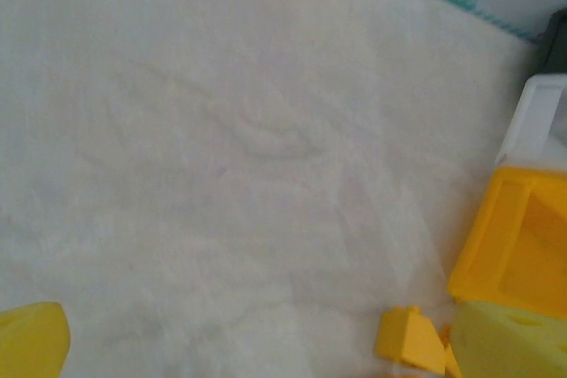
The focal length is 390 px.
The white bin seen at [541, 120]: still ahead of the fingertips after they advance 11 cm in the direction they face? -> Yep.
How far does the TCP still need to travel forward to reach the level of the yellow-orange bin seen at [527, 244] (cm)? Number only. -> 19.8
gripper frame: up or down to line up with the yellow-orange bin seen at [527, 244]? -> down
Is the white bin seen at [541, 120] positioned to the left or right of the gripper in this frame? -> right
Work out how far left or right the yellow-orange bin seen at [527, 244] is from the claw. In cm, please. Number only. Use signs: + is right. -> +23.1
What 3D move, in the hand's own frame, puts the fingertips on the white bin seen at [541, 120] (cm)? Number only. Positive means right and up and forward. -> [+24.5, -2.8, +24.6]
